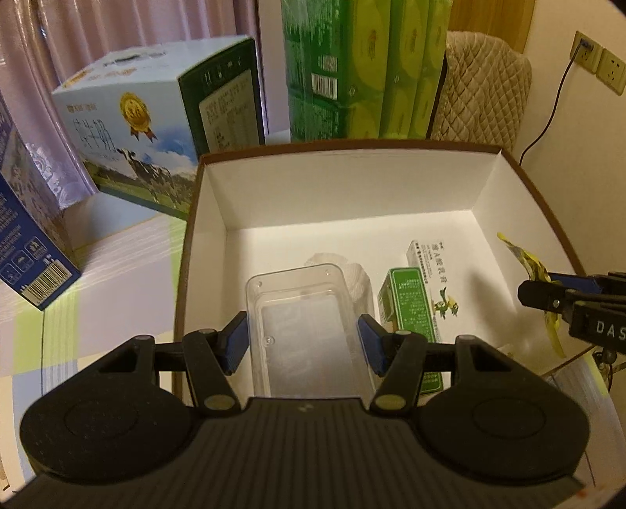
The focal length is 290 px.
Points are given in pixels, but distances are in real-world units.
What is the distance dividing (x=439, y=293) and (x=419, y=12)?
0.328 meters

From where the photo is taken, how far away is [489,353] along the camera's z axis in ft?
0.244

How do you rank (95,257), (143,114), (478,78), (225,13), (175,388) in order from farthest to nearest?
1. (225,13)
2. (478,78)
3. (95,257)
4. (143,114)
5. (175,388)

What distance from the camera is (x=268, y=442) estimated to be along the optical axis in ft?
0.157

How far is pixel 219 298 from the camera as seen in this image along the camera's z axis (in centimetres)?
27.8

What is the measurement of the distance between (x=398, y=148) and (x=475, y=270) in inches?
6.93

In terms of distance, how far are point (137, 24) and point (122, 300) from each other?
1.132 metres

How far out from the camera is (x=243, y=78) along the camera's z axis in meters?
0.266

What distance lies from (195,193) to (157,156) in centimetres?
8.8

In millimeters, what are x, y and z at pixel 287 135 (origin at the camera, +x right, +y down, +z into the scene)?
(-31, -191, 469)

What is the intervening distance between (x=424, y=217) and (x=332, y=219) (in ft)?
0.410

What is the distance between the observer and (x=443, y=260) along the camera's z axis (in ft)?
0.959

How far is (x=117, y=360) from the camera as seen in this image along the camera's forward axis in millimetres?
73

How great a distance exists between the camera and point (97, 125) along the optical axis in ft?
0.869

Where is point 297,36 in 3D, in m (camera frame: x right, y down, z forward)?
(-0.008, -0.222, 0.247)

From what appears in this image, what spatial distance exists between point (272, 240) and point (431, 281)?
185 mm

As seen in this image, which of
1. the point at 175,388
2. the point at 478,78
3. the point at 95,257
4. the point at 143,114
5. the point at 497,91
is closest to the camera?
the point at 175,388

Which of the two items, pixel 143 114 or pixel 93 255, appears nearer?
pixel 143 114

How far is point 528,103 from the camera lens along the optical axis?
0.565m

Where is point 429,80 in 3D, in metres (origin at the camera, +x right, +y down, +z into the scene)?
(0.187, -0.255, 0.360)

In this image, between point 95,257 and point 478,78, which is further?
point 478,78

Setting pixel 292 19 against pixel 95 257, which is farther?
pixel 95 257

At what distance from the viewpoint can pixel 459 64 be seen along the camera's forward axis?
0.408 m
